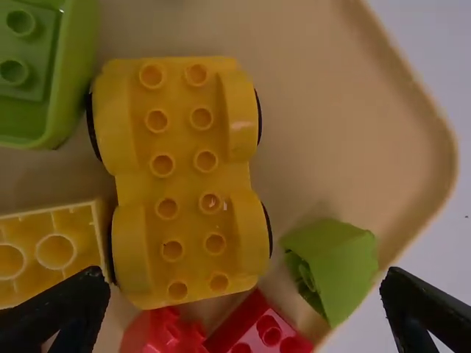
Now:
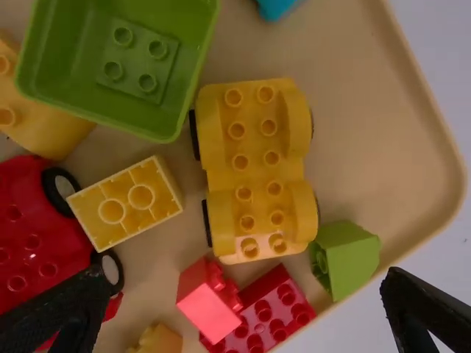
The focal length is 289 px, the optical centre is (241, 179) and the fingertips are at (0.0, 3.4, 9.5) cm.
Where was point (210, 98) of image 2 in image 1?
[115, 76]
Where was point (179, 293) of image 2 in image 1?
out of view
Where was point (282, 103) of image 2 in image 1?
[219, 87]
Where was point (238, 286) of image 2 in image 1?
[203, 332]
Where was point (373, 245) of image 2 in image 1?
[365, 244]
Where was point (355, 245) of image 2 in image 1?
[344, 248]
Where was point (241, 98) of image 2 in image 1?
[162, 78]
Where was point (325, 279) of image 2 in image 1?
[315, 299]
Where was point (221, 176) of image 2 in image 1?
[133, 184]
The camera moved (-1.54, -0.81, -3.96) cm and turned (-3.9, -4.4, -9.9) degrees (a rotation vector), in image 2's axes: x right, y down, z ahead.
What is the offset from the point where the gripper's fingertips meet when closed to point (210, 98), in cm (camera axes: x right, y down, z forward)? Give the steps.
Match in image 1: (115, 76)
Lens distortion: small
Corrected for the turn = (115, 76) rotated by (3.9, 4.4, 9.9) degrees = (158, 38)
Shift in y = 38 - 98 = -60 px
Pixels from centre = 38 - 179 = -141 px
Depth = (focal length * move down - pixels from centre * move ahead) / shift = (289 * (-0.81) - (-141) * (-3.96)) / (-60) = (-234.09 - 558.36) / (-60) = -792.45 / (-60) = 13.2 cm
Right of the camera = (x - centre x) * depth / focal length = (210 - 241) * 13.2 / 289 = -1.4 cm
Down from the camera = (y - centre y) * depth / focal length = (98 - 179) * 13.2 / 289 = -3.7 cm
Offset = (right, down, depth) - fingertips = (-1.4, -3.7, 13.2) - (0.0, 3.4, 9.5) = (-1.4, -7.1, 3.7) cm
Would the fingertips close on that exact spot? no
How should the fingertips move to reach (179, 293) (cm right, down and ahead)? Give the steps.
Match in image 1: out of view, so can't triangulate
Estimated depth ≈ 15.3 cm
Right of the camera = (x - centre x) * depth / focal length = (179 - 241) * 15.3 / 289 = -3.3 cm
Down from the camera = (y - centre y) * depth / focal length = (293 - 179) * 15.3 / 289 = 6.0 cm
Offset = (right, down, depth) - fingertips = (-3.3, 6.0, 15.3) - (0.0, 3.4, 9.5) = (-3.3, 2.6, 5.8) cm
Would the fingertips close on that exact spot? no
